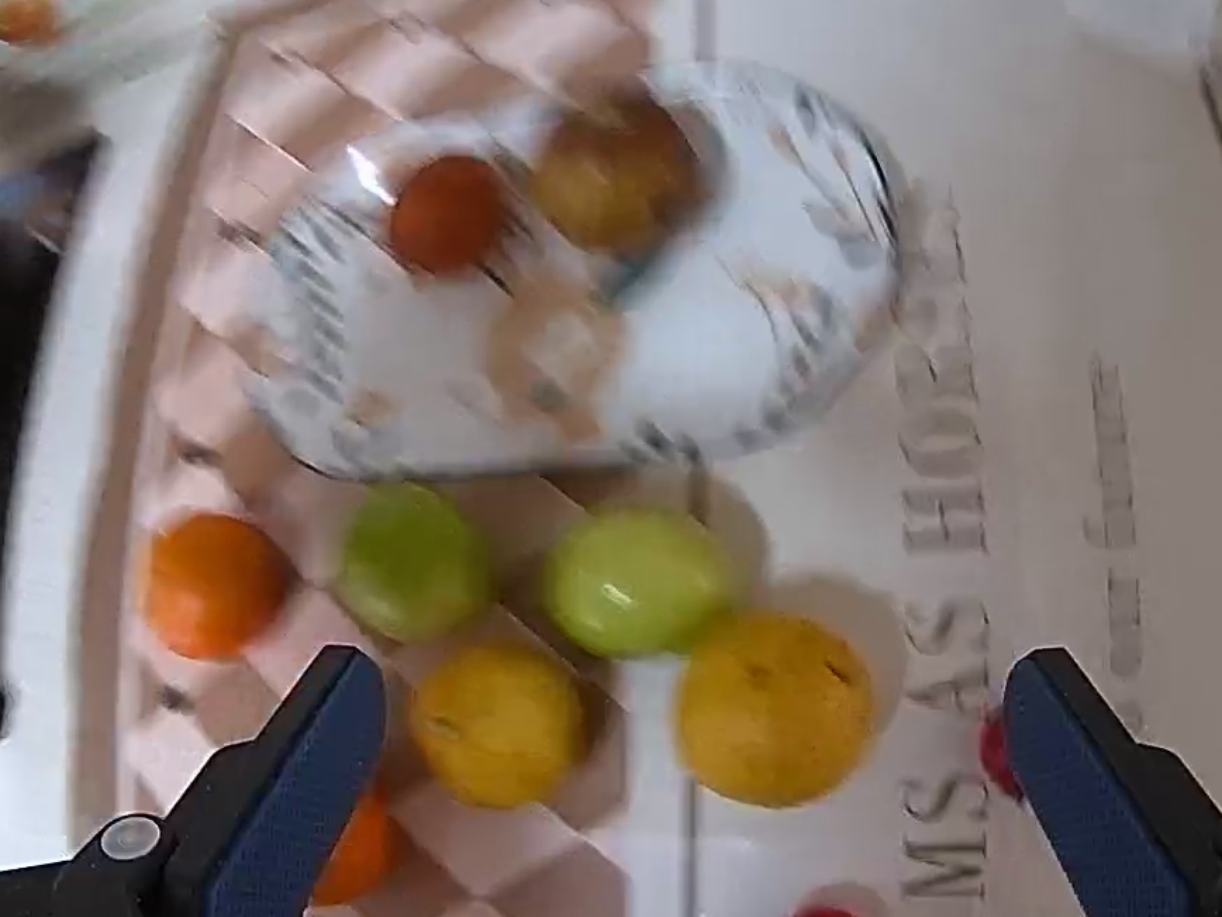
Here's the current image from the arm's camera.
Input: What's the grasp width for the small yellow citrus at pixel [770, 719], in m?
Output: approx. 0.057 meters
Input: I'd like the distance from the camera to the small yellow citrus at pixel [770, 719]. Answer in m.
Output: approx. 0.234 meters
